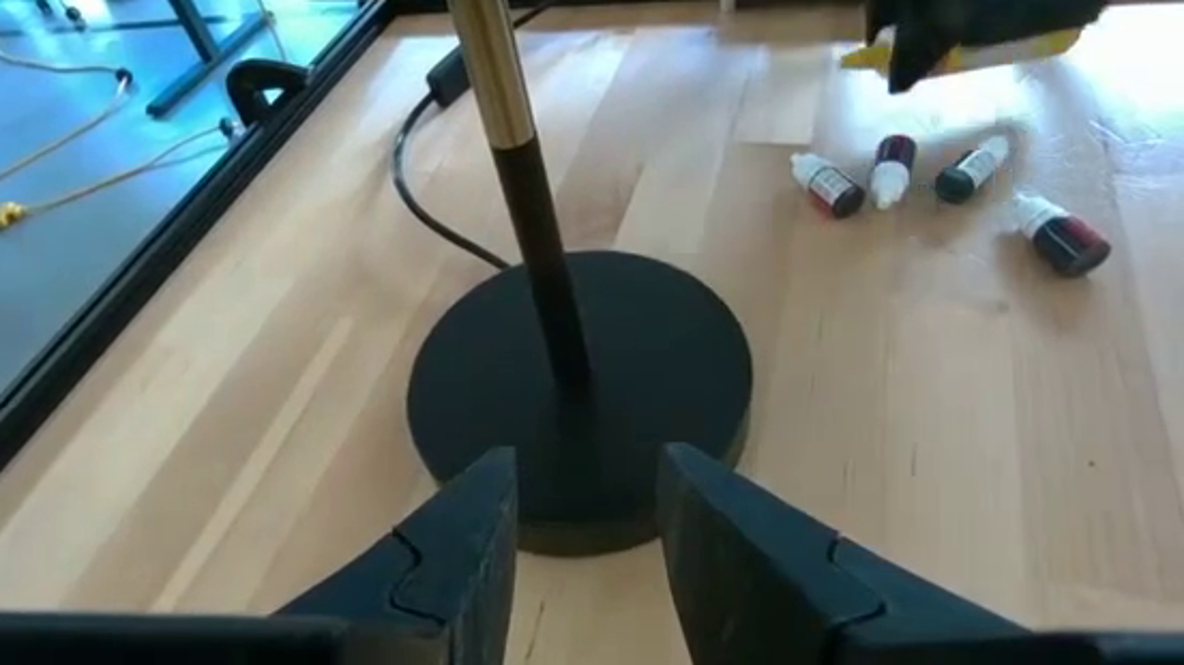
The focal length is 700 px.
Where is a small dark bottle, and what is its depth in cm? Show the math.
Position in the image: (1071, 247)
Endpoints: (1015, 198), (1094, 267)
Size in pixels = √((1094 − 1015)² + (267 − 198)²) = 105 px
Actual size ≈ 4.9 cm
Depth = focal length × actual size ÷ size in pixels = 700 × 4.9 ÷ 105 = 32.7 cm
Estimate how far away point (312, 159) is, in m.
0.53
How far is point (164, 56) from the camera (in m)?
3.13
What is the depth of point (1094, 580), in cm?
23.5
